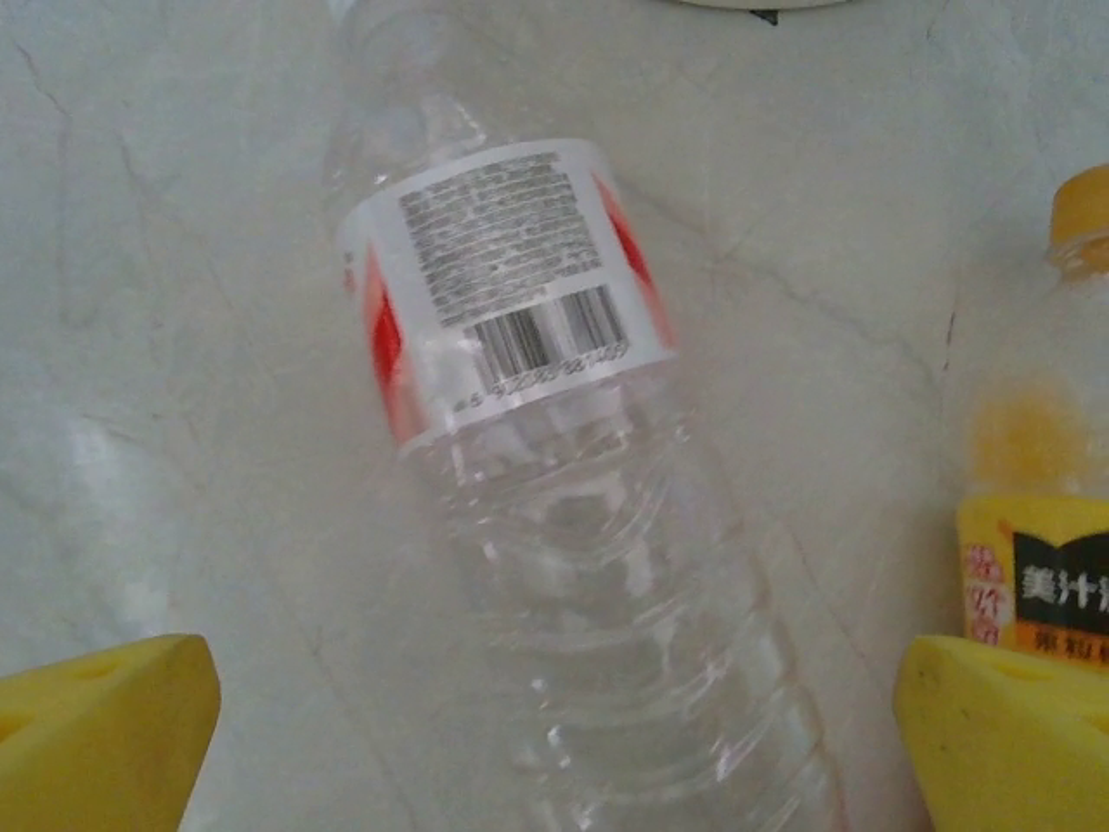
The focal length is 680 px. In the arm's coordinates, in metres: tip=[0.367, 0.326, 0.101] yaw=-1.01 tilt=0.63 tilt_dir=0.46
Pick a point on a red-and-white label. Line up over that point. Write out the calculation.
Red-and-white label: pixel (498, 278)
Spot straight below the gripper: (532, 608)
Offset right in the image ~ -0.008 m
Offset up in the image ~ 0.066 m
Image right, in the arm's axes = (cos(yaw), sin(yaw)) = (cos(-1.01), sin(-1.01)) = (0.532, -0.847)
Image up, in the arm's axes = (-sin(yaw), cos(yaw)) = (0.847, 0.532)
Move = offset right * image right + offset up * image up = -0.008 * (0.532, -0.847) + 0.066 * (0.847, 0.532) = (0.052, 0.042) m
Target = tip + move = (0.367, 0.326) + (0.052, 0.042) = (0.419, 0.368) m
Length of the move = sqrt(0.052**2 + 0.042**2) = 0.067 m
Lined up to begin with (within 0.02 m)? 0.067 >= 0.02, so no
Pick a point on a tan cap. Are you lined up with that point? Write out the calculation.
Tan cap: pixel (1080, 215)
Spot straight below the gripper: (532, 608)
Offset right in the image ~ 0.127 m
Offset up in the image ~ 0.091 m
Image right, in the arm's axes = (cos(yaw), sin(yaw)) = (cos(-1.01), sin(-1.01)) = (0.532, -0.847)
Image up, in the arm's axes = (-sin(yaw), cos(yaw)) = (0.847, 0.532)
Move = offset right * image right + offset up * image up = 0.127 * (0.532, -0.847) + 0.091 * (0.847, 0.532) = (0.145, -0.059) m
Target = tip + move = (0.367, 0.326) + (0.145, -0.059) = (0.512, 0.267) m
Length of the move = sqrt(0.145**2 + (-0.059)**2) = 0.157 m
Lined up (within 0.02 m)? 0.157 >= 0.02, so no
